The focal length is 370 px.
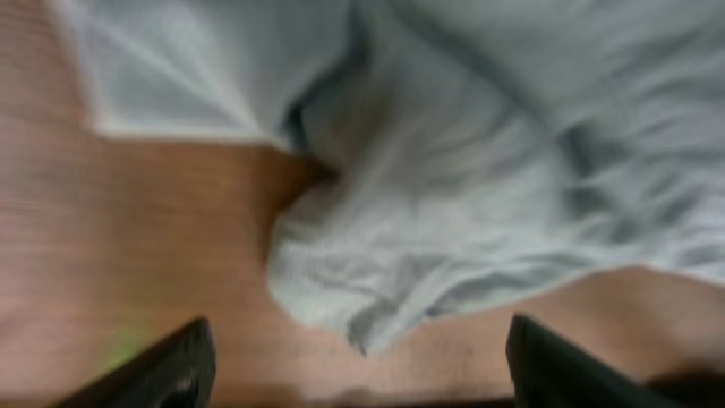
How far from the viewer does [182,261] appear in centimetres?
11.0

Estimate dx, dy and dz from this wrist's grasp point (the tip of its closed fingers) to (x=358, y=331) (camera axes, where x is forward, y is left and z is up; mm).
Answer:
(53, 1, -17)

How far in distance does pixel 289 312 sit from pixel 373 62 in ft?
0.297

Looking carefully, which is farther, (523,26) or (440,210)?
(440,210)

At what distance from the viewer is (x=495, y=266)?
0.147m

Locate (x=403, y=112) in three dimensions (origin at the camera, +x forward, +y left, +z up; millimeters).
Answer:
(97, -10, 24)

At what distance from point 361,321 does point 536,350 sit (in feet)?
0.250

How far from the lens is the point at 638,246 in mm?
163

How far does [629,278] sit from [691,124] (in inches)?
3.55

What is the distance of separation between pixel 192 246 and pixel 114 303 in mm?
34

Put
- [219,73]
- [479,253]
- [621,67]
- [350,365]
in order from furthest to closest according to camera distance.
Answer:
[350,365], [479,253], [621,67], [219,73]

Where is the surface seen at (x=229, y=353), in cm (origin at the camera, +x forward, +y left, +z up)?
(14.3, 5.3, -5.8)

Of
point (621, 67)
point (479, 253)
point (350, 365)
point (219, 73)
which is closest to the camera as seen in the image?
point (219, 73)

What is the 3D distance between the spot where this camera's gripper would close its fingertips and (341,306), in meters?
0.040

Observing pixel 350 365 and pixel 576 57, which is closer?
pixel 576 57

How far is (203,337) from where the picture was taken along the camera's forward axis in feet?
0.293

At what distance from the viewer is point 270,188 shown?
0.102 metres

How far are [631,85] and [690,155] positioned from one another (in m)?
0.052

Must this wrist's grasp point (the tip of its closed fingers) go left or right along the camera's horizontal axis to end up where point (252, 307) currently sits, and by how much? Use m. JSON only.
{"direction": "left", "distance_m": 0.039}

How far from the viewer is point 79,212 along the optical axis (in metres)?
0.093

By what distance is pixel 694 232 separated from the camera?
0.168 meters

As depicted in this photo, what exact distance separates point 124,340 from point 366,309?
3.34 inches

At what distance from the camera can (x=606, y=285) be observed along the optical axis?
0.183 metres

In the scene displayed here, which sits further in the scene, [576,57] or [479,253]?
[479,253]

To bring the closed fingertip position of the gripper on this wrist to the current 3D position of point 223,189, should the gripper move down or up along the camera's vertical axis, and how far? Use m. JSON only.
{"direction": "up", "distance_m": 0.038}

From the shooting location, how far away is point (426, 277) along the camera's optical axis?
0.137 metres

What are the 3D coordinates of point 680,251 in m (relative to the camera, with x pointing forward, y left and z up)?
(0.175, -0.152, -0.022)
